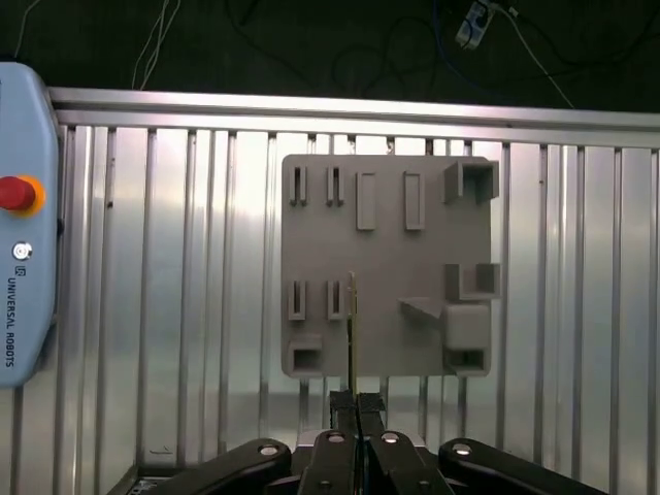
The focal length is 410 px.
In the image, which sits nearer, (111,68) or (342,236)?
(342,236)

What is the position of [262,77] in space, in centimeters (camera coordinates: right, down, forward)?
(-20.1, -53.8, 124.5)

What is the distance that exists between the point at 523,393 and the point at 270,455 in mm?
383

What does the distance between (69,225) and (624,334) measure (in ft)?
1.881

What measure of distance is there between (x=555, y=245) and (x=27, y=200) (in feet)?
1.647

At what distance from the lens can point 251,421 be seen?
0.402 m

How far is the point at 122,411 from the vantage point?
0.397 meters

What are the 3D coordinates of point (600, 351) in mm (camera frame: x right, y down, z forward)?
(280, 100, 415)

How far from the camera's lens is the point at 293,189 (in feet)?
1.239

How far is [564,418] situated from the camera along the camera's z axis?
0.411m

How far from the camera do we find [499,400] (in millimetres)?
410

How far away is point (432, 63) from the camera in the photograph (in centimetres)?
126.4

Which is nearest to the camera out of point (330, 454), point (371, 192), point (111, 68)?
point (330, 454)

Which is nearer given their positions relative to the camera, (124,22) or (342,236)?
(342,236)

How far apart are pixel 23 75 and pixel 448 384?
0.497 meters

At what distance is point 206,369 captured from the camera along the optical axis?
0.402 metres

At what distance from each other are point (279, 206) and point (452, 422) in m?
0.276

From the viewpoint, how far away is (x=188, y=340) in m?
0.403

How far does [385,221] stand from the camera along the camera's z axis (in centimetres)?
40.3

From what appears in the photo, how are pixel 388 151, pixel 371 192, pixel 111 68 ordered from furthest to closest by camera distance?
pixel 111 68 → pixel 388 151 → pixel 371 192

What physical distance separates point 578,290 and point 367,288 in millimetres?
219

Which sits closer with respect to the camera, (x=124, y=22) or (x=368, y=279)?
(x=368, y=279)

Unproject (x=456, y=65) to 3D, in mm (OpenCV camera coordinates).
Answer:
(400, -588, 1267)
